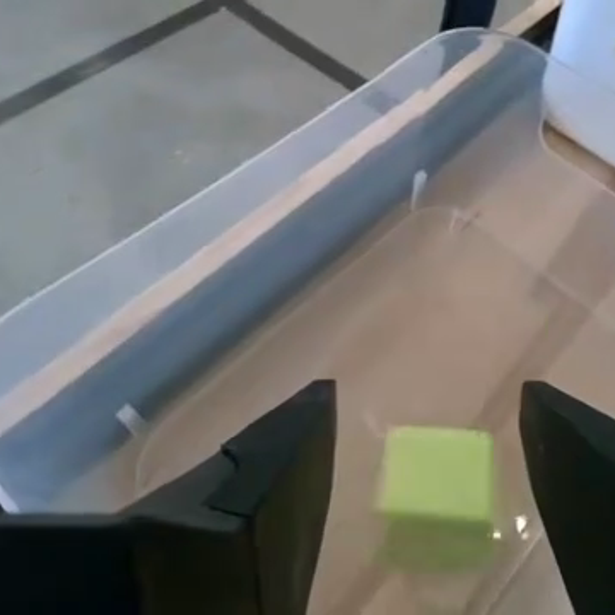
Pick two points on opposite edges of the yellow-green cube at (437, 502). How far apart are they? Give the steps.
Physical span ≈ 4.7 cm
Edges: (437, 427), (437, 573)
Span in pixels = 573 - 427 = 146 px
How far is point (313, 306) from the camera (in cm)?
21.7
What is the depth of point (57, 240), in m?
1.211
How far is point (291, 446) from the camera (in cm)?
7.5
